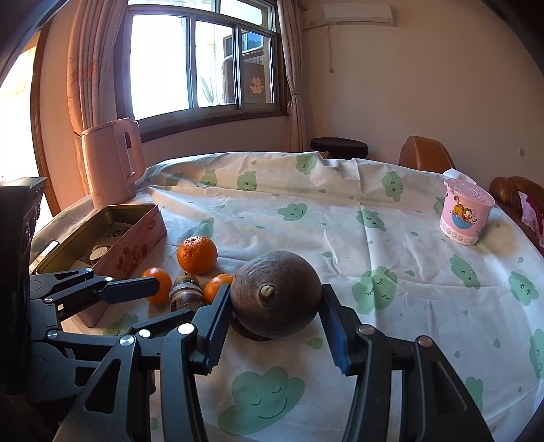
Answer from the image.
A gripper closing on the brown round fruit at 276,289 needs an opening of about 0.05 metres.
The camera is separated from the brown round fruit at 276,289 by 0.09 metres.
